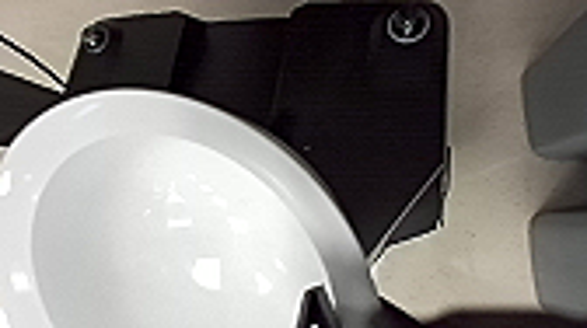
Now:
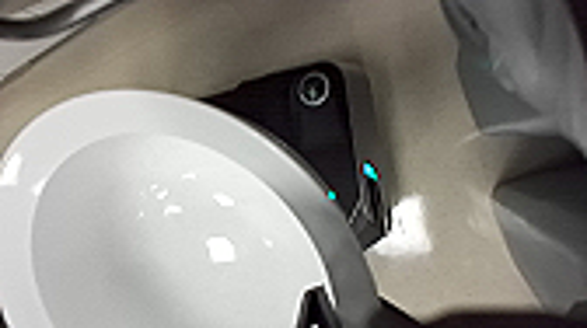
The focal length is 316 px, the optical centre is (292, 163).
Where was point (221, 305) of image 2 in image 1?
out of view
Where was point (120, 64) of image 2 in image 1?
out of view
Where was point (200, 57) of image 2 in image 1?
out of view
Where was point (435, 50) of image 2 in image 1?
[503, 55]
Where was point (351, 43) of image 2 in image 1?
hidden
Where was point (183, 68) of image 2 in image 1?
[208, 2]
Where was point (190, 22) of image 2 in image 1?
out of view
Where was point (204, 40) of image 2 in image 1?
out of view
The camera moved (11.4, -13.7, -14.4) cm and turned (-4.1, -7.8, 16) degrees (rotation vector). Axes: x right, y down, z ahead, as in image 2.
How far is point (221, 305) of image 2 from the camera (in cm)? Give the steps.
In image 1: out of view, so can't triangulate
Depth by eye ≈ 18.5 cm
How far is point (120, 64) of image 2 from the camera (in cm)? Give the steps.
In image 1: out of view, so can't triangulate
Depth by eye ≈ 114.0 cm
